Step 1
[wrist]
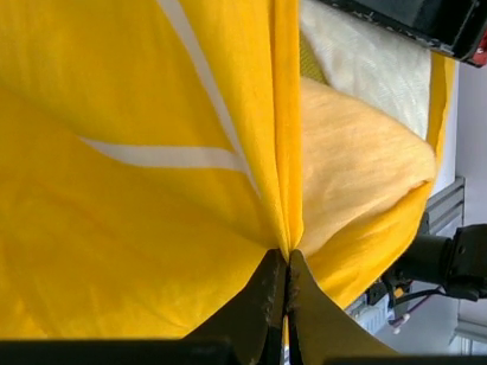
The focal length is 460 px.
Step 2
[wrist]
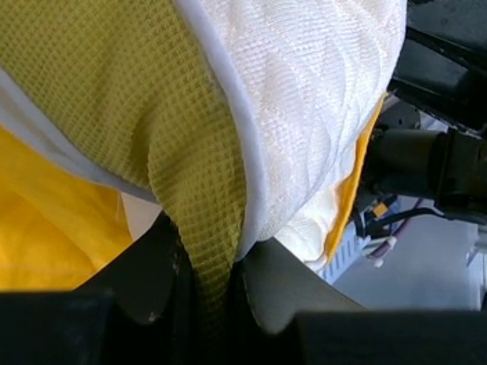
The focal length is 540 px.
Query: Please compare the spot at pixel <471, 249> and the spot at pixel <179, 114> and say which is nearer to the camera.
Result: spot at pixel <179, 114>
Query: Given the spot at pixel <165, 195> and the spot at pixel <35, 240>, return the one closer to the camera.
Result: spot at pixel <165, 195>
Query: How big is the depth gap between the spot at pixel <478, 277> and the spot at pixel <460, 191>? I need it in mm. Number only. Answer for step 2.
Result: 391
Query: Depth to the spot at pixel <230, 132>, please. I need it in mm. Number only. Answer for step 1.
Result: 135
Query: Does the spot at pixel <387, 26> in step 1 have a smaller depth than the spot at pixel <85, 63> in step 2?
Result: no
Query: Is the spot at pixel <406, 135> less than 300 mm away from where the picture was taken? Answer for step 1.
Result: yes
